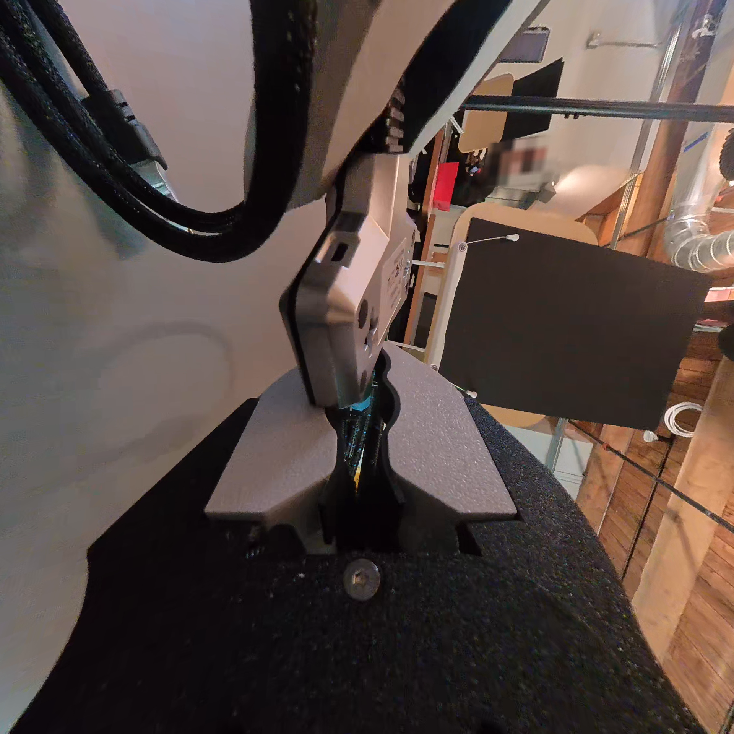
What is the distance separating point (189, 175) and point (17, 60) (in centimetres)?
8.3

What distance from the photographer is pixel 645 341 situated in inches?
20.89

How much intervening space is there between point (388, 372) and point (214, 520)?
2.60 inches

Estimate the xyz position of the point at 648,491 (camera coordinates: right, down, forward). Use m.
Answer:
(3.002, 1.321, 3.279)

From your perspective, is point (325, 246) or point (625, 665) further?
point (325, 246)

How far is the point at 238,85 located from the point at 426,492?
0.787 feet

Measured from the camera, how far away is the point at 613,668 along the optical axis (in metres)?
0.042

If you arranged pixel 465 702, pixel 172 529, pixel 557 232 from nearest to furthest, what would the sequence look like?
pixel 465 702 < pixel 172 529 < pixel 557 232

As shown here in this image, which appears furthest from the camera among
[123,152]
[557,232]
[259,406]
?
[557,232]

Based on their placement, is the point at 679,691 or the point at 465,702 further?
the point at 679,691

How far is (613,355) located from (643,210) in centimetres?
506.2

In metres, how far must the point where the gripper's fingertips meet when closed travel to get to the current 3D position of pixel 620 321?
0.572

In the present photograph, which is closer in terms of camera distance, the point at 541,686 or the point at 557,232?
the point at 541,686

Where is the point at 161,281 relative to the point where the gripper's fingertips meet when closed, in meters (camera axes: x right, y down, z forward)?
(-0.104, -0.036, 0.014)

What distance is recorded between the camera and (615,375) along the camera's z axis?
538 millimetres

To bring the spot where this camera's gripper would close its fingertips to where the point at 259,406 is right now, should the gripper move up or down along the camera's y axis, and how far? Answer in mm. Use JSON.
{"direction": "down", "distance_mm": 20}

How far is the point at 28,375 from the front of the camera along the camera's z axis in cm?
11.3

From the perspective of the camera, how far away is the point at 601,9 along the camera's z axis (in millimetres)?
3783

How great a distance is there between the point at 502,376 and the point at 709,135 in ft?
11.726

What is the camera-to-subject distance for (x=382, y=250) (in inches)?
3.20

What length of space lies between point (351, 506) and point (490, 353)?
1.514 feet

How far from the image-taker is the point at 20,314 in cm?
10.7

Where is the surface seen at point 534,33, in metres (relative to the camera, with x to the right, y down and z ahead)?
(1.193, -2.383, 2.197)

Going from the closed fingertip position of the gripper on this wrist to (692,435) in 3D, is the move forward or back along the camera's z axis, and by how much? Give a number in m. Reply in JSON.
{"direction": "forward", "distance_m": 2.415}

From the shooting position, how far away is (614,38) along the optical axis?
3793 mm

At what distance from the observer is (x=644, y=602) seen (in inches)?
107.23

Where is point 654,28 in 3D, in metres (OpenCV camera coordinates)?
(3.452, -4.063, 3.700)
